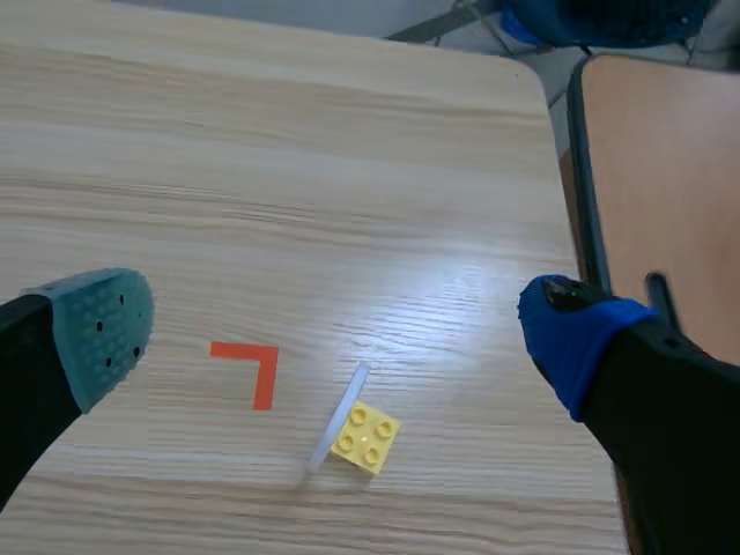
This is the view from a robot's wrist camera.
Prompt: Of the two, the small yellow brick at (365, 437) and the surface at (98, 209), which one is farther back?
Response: The surface at (98, 209)

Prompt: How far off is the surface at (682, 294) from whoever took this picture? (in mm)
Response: 355 mm

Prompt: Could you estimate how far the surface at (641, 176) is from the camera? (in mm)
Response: 408 mm

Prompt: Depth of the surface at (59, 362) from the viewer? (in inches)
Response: 3.3 in

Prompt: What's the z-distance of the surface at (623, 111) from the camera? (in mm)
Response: 444 mm

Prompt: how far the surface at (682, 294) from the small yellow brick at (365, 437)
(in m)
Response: 0.279 m

